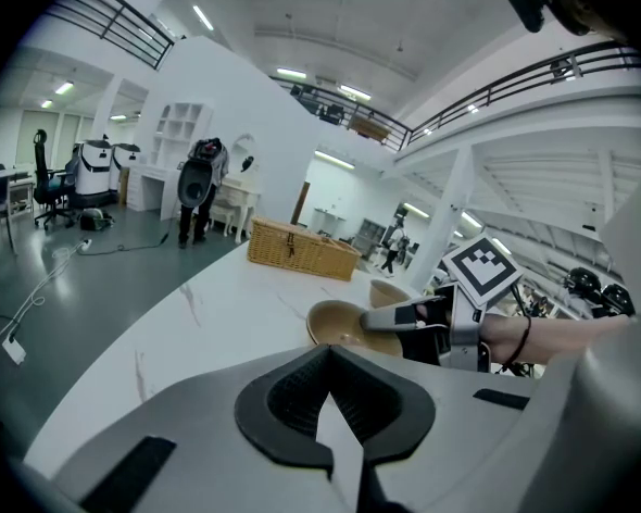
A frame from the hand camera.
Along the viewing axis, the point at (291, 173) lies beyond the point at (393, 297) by 203.0 centimetres.
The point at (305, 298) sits 31.5 centimetres from the camera.
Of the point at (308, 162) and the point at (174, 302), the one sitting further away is the point at (308, 162).
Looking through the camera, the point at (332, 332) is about 21.3 centimetres away.
